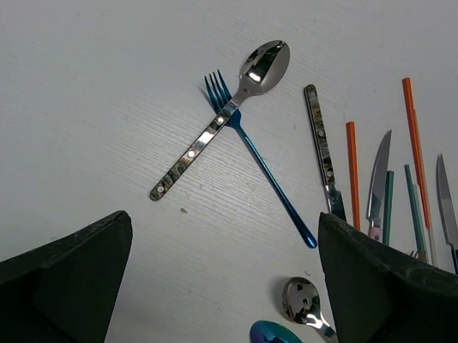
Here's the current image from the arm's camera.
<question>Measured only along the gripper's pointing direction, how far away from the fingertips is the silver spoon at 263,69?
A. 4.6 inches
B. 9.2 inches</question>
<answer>B</answer>
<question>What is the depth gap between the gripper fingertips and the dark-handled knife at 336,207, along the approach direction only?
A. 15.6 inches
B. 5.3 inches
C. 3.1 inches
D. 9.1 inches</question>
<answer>B</answer>
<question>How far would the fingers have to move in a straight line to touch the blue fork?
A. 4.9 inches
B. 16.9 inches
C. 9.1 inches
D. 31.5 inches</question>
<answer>C</answer>
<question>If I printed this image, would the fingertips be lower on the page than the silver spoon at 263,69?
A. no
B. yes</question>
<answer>B</answer>
